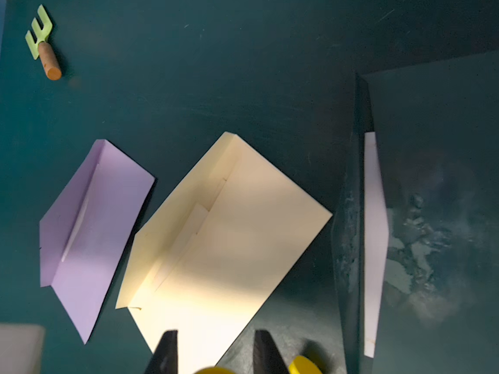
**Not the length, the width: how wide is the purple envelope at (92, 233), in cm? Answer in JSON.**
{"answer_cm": 11.4}

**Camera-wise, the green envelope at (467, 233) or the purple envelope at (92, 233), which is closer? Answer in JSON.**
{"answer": "green envelope"}

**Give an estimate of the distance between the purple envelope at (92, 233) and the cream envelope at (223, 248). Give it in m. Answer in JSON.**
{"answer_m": 0.203}

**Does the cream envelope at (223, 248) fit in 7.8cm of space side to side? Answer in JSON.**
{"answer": false}

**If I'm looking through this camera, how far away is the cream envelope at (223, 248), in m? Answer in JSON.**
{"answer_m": 0.276}

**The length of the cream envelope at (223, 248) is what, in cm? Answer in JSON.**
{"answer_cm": 22.2}

